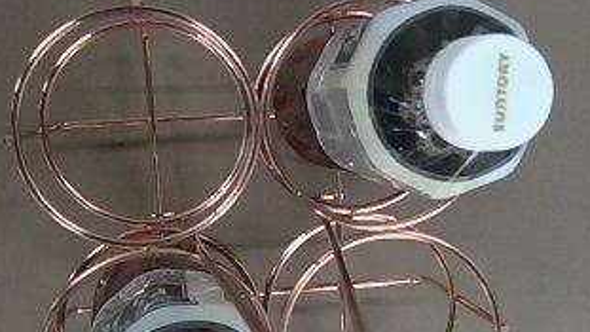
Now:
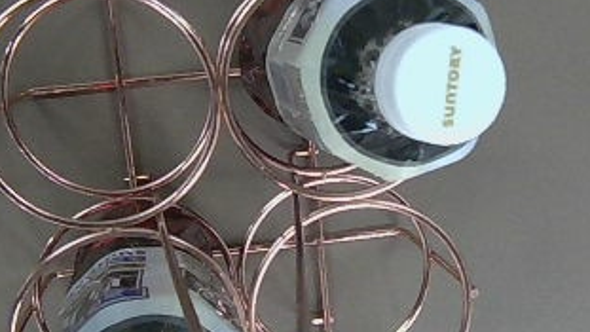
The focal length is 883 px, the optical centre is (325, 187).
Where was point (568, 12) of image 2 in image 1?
[567, 86]
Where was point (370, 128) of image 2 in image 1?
moved
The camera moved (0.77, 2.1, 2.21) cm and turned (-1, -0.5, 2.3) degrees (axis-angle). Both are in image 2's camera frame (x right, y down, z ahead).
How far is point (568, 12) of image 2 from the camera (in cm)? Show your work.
In image 1: (567, 86)
Lens distortion: small
Corrected for the turn = (567, 86) rotated by (1, 0.5, -2.3) degrees = (571, 60)
Disparity in y = 60 − 12 = 48 px
Pixels from centre = 60 − 187 = -127 px
Depth = (focal length × move down − pixels from centre × move ahead) / disparity = (883 × 2.1 − (-127) × 2.21) / 48 = (1854.3 − (-280.67)) / 48 = 2134.97 / 48 = 44.5 cm
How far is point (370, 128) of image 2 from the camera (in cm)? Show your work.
In image 1: it moved, so can't triangulate
Depth ≈ 26.3 cm
